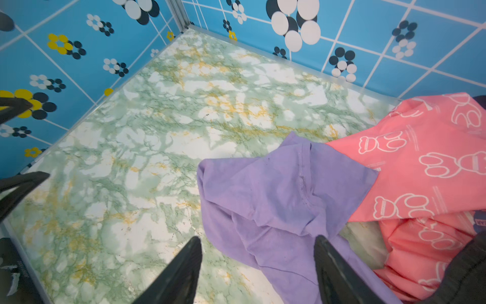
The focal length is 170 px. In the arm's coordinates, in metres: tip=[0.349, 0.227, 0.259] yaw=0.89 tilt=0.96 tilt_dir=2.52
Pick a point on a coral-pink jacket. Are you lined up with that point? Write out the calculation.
Coral-pink jacket: at (421, 163)
Going straight down, the gripper lands at: (263, 244)
Offset right in the image ≈ 0.235 m
Offset up in the image ≈ 0.098 m
Image right, in the arm's axes = (cos(yaw), sin(yaw)) = (cos(0.89), sin(0.89)) = (0.629, 0.777)
Image up, in the arm's axes = (-sin(yaw), cos(yaw)) = (-0.777, 0.629)
Move = offset right × image right + offset up × image up = 0.235 × (0.629, 0.777) + 0.098 × (-0.777, 0.629) = (0.072, 0.244) m
New position = tip + move = (0.349, 0.227) + (0.072, 0.244) = (0.421, 0.471) m
Length of the move = √(0.072² + 0.244²) = 0.254 m
Lined up (within 0.02 m)? 0.254 ≥ 0.02, so no
